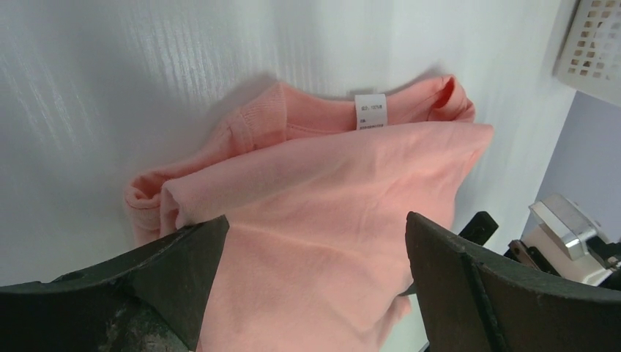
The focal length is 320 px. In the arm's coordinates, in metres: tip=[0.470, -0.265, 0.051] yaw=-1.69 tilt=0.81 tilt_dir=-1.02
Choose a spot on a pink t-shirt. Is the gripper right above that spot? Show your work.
Pink t-shirt: at (315, 185)
Going straight down, the gripper lands at: (295, 204)
Offset right in the picture ~ 0.011 m
Offset up in the picture ~ 0.009 m
Picture right, in the arm's axes = (cos(yaw), sin(yaw)) = (cos(-1.69), sin(-1.69)) = (-0.119, -0.993)
Picture up, in the arm's axes = (-sin(yaw), cos(yaw)) = (0.993, -0.119)
Move = offset right * picture right + offset up * picture up = 0.011 * (-0.119, -0.993) + 0.009 * (0.993, -0.119) = (0.008, -0.012) m
New position = tip + move = (0.470, -0.265) + (0.008, -0.012) = (0.478, -0.277) m
Length of the move = sqrt(0.008**2 + (-0.012)**2) = 0.014 m
Lined up (within 0.02 m)? 0.014 < 0.02, so yes
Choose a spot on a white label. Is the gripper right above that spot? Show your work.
White label: at (371, 115)
Going straight down, the gripper lands at: (295, 204)
Offset right in the picture ~ 0.066 m
Offset up in the picture ~ 0.034 m
Picture right, in the arm's axes = (cos(yaw), sin(yaw)) = (cos(-1.69), sin(-1.69)) = (-0.119, -0.993)
Picture up, in the arm's axes = (-sin(yaw), cos(yaw)) = (0.993, -0.119)
Move = offset right * picture right + offset up * picture up = 0.066 * (-0.119, -0.993) + 0.034 * (0.993, -0.119) = (0.026, -0.070) m
New position = tip + move = (0.470, -0.265) + (0.026, -0.070) = (0.496, -0.335) m
Length of the move = sqrt(0.026**2 + (-0.070)**2) = 0.075 m
Lined up (within 0.02 m)? 0.075 >= 0.02, so no
